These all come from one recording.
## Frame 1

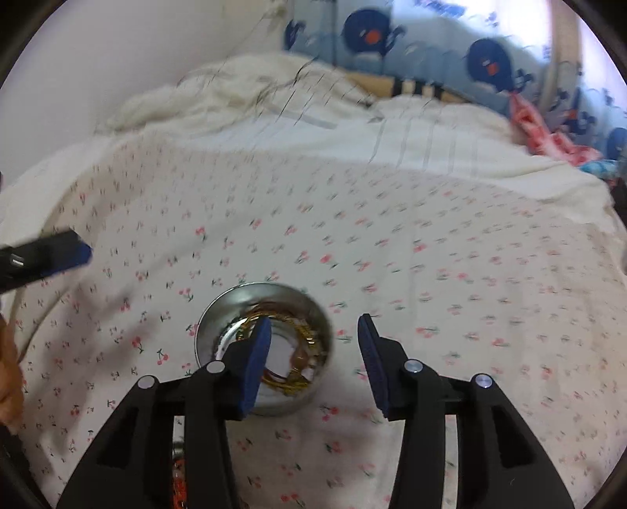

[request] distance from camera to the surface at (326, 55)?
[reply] The surface at (326, 55) sits about 66.6cm away.
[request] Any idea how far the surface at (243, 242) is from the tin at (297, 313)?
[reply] Approximately 12.6cm.
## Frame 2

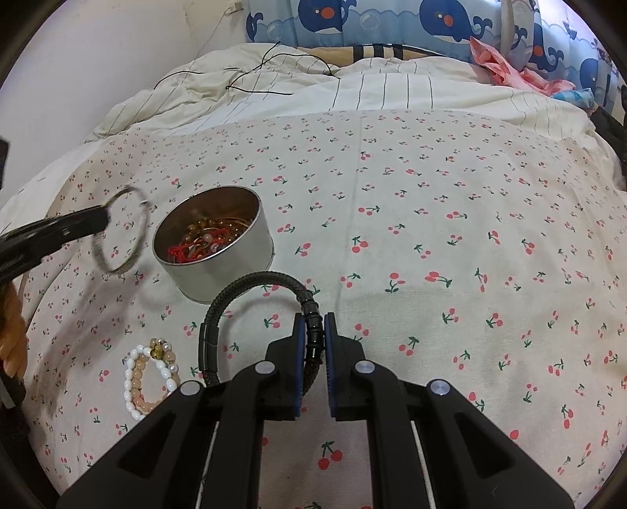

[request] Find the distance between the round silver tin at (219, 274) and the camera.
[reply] That's 15.9cm.
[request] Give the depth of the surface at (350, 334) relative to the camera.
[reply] Looks like 14.2cm.
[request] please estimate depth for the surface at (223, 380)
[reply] I'd say 13.8cm.
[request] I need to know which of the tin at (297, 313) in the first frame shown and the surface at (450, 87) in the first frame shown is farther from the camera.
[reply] The surface at (450, 87) in the first frame shown, it's more distant.
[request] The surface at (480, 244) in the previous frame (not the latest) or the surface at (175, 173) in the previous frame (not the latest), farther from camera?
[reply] The surface at (175, 173) in the previous frame (not the latest), it's more distant.
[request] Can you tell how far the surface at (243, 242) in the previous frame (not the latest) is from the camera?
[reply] Roughly 27.5cm from the viewpoint.
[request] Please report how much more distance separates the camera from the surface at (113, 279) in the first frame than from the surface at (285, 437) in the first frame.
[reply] Something like 9.1cm.
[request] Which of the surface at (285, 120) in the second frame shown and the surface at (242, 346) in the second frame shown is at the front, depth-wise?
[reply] The surface at (242, 346) in the second frame shown.
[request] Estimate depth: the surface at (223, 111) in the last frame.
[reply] That's 54.1cm.
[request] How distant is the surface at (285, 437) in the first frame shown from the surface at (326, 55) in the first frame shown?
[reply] It's about 106.1cm.
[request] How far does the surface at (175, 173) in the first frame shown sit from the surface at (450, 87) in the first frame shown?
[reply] I get 93.0cm.
